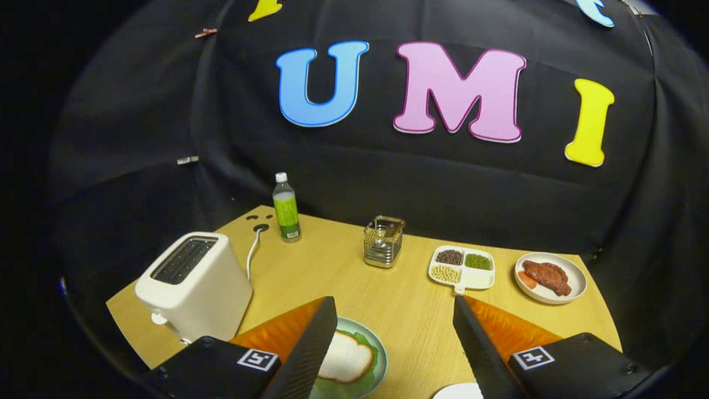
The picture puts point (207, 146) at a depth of 92.3 centimeters.
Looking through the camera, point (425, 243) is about 63.4 centimeters away.
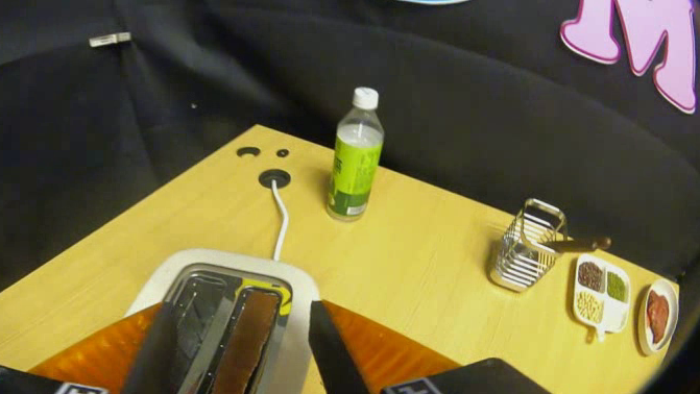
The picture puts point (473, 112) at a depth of 53.3 centimeters.
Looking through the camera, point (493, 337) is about 37.0 centimeters away.
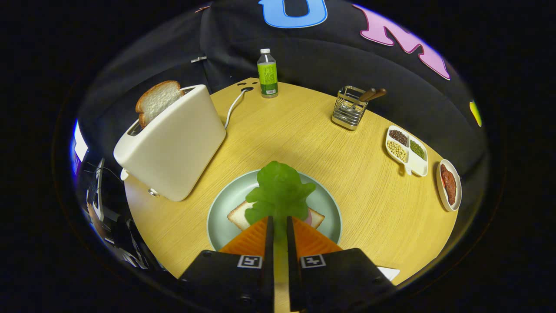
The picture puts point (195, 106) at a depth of 19.3 centimeters.
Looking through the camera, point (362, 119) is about 36.2 centimeters away.
